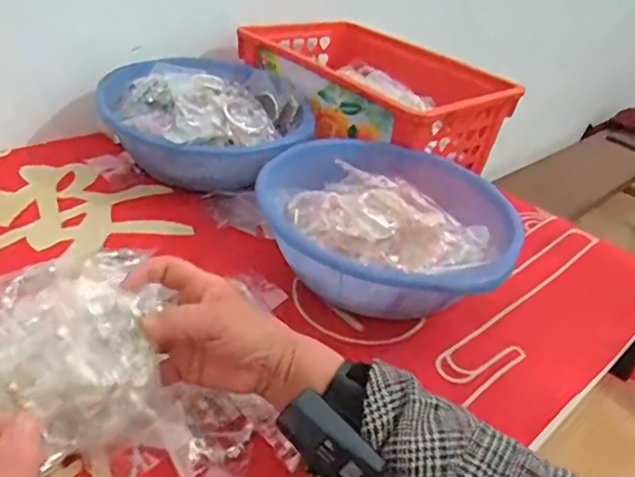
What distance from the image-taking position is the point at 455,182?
61.3 centimetres

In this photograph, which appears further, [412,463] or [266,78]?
[266,78]

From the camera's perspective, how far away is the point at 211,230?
0.620 meters

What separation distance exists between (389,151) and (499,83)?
0.237 meters

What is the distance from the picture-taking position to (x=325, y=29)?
92.3 centimetres

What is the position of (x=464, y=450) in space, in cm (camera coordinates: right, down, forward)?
(9.4, 13.5, 35.0)

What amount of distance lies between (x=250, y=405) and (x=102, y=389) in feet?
0.408

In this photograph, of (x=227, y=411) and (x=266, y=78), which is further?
(x=266, y=78)

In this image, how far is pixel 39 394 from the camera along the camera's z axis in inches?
14.88

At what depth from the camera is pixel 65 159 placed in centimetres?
68.9

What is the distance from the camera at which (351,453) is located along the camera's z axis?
0.332 m

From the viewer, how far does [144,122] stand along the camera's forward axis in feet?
2.009

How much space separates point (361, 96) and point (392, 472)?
0.466 m

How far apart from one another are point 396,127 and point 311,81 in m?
0.167

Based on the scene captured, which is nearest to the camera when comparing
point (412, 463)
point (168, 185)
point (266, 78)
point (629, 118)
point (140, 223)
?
point (412, 463)

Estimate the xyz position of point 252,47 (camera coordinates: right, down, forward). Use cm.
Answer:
(-9.4, -27.4, 78.5)

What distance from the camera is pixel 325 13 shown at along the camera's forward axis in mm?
1848

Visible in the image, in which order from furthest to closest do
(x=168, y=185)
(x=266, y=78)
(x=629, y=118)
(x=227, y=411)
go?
(x=629, y=118) > (x=266, y=78) > (x=168, y=185) > (x=227, y=411)

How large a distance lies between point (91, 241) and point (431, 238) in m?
0.348

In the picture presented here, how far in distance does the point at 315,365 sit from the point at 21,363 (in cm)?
21.6

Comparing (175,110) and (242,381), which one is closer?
(242,381)

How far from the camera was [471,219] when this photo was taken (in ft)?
1.938

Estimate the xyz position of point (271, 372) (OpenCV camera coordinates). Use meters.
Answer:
(-0.031, 0.092, 0.376)
